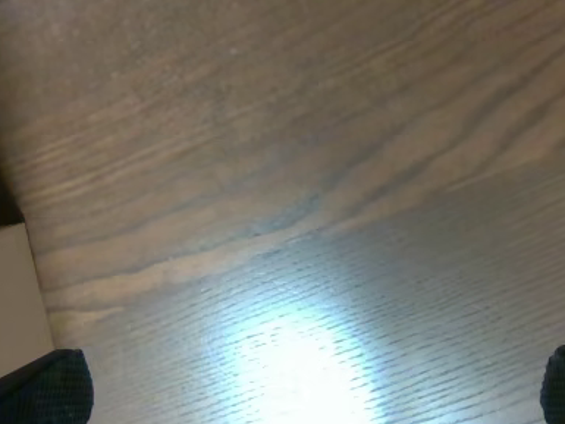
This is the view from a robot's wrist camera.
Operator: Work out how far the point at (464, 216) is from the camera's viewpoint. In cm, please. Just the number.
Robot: 27.8
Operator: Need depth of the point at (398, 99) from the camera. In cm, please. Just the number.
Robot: 27.0
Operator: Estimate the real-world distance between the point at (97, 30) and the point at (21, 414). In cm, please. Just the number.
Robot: 25.4
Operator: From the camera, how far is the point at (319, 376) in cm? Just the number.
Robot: 31.0
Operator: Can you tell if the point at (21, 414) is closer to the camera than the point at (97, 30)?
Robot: yes
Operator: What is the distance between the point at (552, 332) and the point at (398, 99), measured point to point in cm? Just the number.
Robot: 17.5
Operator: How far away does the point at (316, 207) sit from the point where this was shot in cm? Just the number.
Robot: 28.8
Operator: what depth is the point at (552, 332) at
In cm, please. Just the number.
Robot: 28.6
